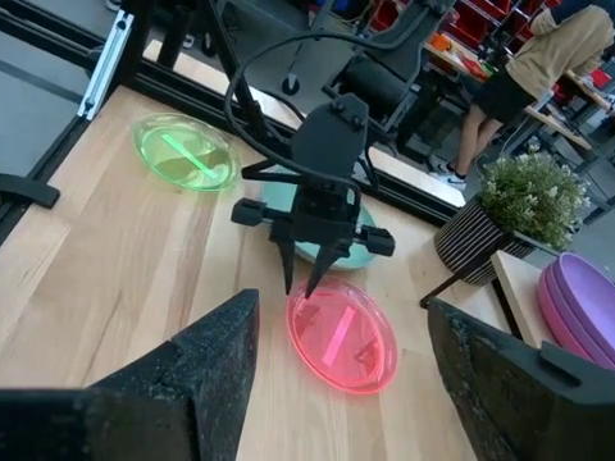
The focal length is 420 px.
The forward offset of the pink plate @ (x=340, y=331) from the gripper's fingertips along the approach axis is 342 mm.
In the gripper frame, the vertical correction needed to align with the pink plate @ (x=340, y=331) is 238 mm down.
